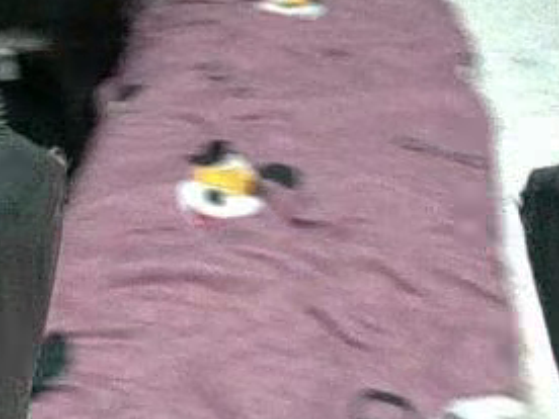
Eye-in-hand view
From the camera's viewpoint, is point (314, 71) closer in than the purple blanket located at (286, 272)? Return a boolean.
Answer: False
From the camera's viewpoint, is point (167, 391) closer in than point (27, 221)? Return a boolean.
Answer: False
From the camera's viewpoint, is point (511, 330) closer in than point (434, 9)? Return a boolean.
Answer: True
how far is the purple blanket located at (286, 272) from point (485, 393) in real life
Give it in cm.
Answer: 20.7 cm.
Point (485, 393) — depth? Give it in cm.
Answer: 55.8 cm.
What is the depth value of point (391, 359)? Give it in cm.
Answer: 62.6 cm.
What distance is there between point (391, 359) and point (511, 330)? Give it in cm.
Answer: 8.9 cm.
